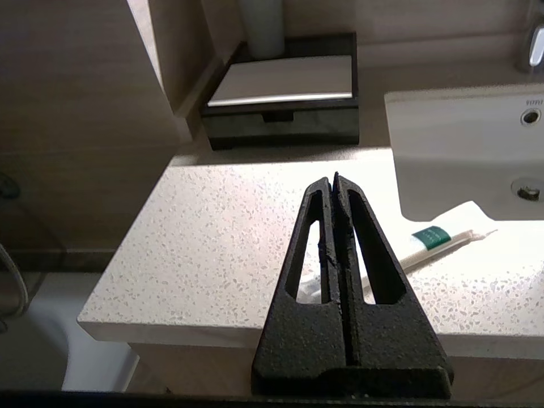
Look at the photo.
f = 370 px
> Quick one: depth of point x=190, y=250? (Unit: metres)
0.409 m.
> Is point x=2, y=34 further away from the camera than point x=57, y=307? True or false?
False.
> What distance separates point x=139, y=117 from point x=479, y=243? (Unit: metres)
0.486 m.
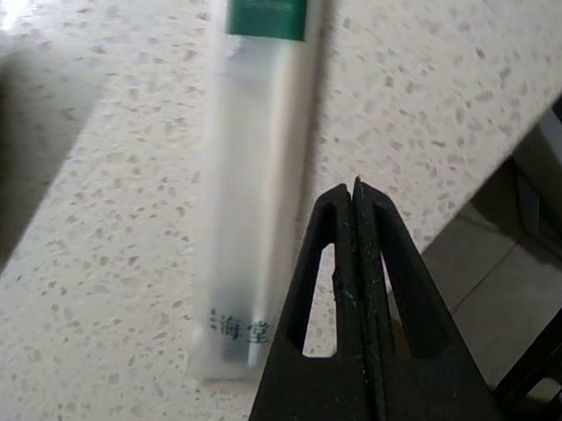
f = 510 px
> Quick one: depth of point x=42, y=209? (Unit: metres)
0.205 m.
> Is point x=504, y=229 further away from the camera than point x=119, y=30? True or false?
True.
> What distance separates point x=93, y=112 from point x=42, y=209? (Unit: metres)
0.046 m.
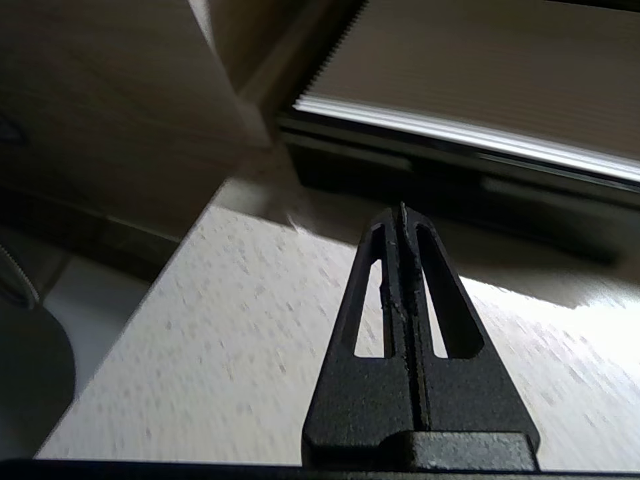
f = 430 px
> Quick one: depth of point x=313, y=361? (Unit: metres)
0.248 m.
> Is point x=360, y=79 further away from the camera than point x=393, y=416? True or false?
True.
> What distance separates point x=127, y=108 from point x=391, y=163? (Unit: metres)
0.260 m.
